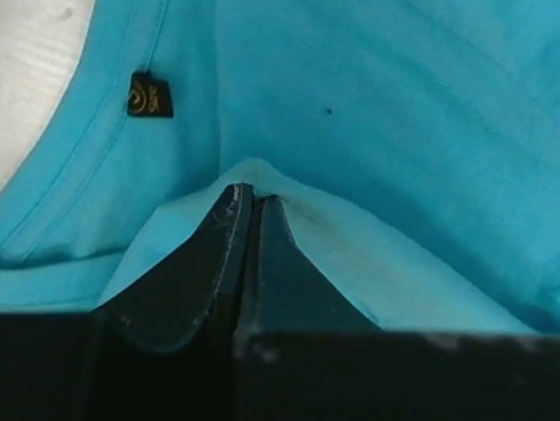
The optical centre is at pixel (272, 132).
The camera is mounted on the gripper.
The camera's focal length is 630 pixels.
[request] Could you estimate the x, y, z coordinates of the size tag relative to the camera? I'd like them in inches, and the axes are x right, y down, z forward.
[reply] (-1.6, -0.5, 8.4)
